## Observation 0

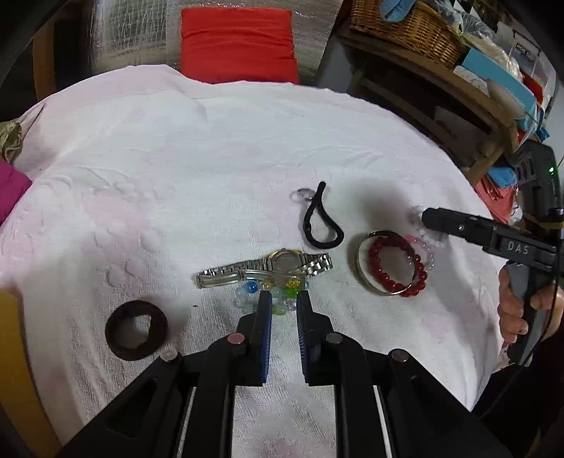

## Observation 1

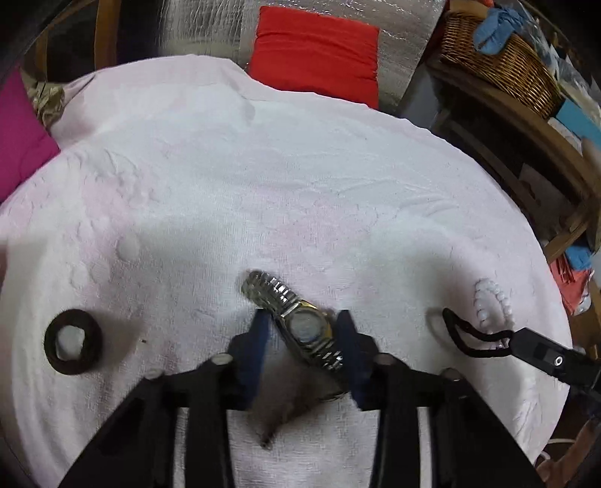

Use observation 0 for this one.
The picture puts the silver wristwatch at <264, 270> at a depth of 6.4 inches.
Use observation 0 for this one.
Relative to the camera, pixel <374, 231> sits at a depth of 7.9 inches.
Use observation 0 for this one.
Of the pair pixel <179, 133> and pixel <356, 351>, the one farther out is pixel <179, 133>.
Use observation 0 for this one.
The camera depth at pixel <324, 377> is 2.4 inches.
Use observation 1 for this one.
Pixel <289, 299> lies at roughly 4.8 inches from the camera.
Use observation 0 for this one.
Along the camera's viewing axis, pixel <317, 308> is 6.1 inches out.
